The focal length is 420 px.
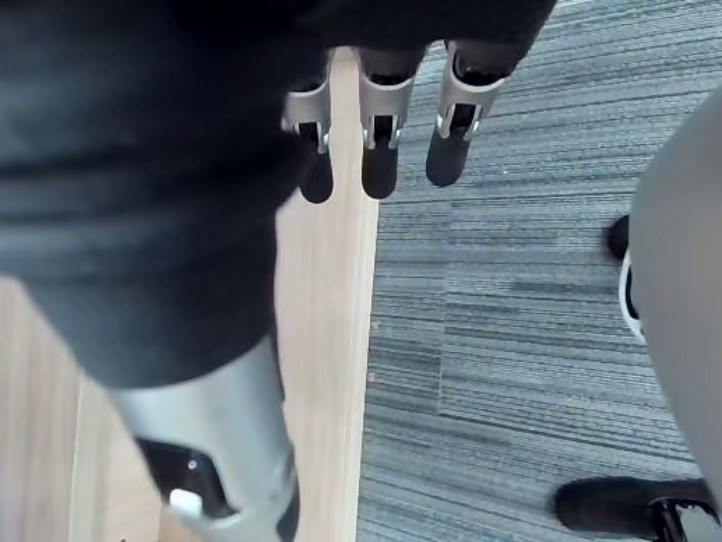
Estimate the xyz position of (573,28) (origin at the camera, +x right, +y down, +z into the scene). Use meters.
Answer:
(0.280, -0.321, 0.596)

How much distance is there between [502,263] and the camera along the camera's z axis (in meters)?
0.606

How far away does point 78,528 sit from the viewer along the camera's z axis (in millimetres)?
253

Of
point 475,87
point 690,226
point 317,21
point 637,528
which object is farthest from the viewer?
point 637,528

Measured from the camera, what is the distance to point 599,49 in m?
0.580

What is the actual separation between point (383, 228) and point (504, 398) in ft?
1.010

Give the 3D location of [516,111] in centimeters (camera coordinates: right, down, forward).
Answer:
(21.4, -22.2, 61.7)

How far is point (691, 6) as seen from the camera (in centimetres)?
54.3

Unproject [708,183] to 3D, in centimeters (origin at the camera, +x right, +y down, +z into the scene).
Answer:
(12.0, -3.0, 15.5)

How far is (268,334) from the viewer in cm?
6.1

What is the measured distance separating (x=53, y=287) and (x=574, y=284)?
60.7 cm

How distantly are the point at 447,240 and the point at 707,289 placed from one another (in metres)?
0.490

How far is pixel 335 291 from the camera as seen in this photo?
0.636 m

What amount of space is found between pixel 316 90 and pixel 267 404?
101 mm

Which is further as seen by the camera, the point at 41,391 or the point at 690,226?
the point at 41,391

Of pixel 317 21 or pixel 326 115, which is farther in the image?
pixel 326 115

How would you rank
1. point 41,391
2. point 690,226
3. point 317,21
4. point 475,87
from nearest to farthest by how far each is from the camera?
point 317,21, point 475,87, point 690,226, point 41,391

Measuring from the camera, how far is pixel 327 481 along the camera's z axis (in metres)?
0.611

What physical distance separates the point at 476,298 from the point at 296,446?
0.350 meters

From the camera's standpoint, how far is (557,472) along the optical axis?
0.554 m

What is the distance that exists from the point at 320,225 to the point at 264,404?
0.601 m

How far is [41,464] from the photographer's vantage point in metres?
0.262
